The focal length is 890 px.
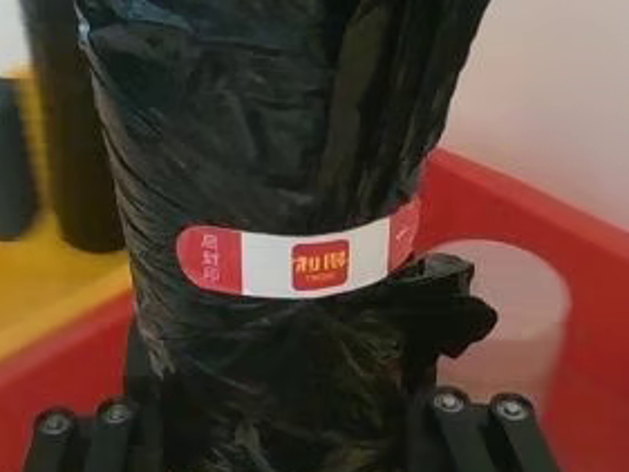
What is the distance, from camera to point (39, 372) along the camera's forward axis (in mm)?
282

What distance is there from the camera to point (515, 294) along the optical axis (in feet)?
0.98

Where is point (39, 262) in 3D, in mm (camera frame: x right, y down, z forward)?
(-135, 13, 426)

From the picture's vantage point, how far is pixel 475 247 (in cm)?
31.8

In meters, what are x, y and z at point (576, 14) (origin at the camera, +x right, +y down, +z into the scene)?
(0.109, -0.093, 0.371)

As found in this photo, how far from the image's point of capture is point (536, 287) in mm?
302

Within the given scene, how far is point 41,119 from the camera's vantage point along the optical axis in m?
0.40

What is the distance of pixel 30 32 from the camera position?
0.36 m

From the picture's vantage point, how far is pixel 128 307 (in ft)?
1.00

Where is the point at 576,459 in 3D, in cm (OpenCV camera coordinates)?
(9.7, 8.2, 34.8)

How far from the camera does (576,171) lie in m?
0.41

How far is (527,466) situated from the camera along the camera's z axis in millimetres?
142
